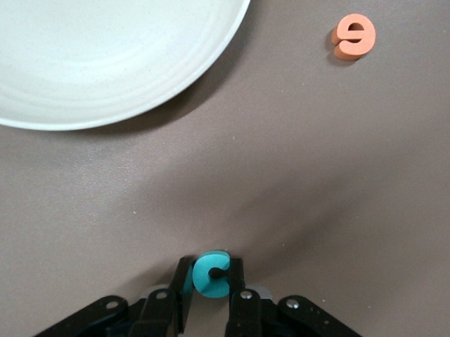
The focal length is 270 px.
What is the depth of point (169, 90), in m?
0.13
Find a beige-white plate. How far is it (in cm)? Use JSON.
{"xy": [106, 63], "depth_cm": 15.3}
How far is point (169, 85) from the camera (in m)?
0.14
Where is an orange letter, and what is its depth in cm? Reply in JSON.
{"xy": [353, 36], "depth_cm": 16.5}
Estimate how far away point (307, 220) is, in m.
0.17
